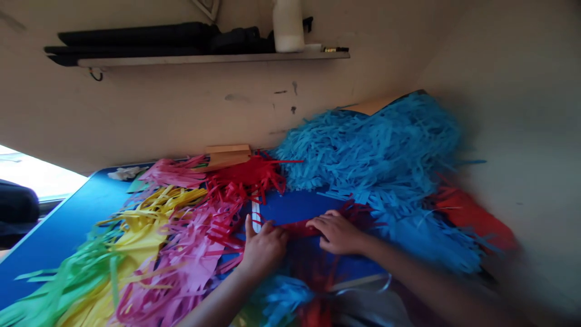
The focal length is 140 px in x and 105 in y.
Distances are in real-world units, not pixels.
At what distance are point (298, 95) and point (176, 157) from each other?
0.595 m

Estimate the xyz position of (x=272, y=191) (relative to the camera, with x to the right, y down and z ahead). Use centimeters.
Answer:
(-7.3, 12.6, 48.0)

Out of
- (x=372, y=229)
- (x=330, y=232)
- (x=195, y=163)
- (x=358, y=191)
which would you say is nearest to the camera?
(x=330, y=232)

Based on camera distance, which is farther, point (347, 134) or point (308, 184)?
point (308, 184)

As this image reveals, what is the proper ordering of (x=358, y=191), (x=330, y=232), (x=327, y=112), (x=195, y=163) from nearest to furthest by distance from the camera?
(x=330, y=232), (x=358, y=191), (x=327, y=112), (x=195, y=163)

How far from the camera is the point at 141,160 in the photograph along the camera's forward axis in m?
0.591

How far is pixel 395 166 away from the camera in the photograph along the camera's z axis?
40.7 centimetres

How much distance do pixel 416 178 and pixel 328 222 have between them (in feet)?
0.953

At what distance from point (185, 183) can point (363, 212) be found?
591mm

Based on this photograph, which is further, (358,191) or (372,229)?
(358,191)

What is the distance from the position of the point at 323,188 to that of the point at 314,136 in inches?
9.06

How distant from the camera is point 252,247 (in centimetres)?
29.3

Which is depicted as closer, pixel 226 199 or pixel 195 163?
pixel 226 199

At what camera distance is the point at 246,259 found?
11.18 inches

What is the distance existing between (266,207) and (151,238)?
0.295 m

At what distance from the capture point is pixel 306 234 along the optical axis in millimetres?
384

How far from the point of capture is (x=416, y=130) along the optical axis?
0.345 meters

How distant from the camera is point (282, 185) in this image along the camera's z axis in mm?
482

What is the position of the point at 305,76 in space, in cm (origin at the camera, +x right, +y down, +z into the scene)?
(3.4, -34.3, 42.7)

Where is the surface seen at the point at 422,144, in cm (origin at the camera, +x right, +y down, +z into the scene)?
(33.4, -6.5, 37.3)

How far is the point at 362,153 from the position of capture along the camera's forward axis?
16.19 inches

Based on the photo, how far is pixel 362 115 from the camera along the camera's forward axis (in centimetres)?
42.9

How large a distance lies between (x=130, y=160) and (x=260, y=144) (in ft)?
1.753
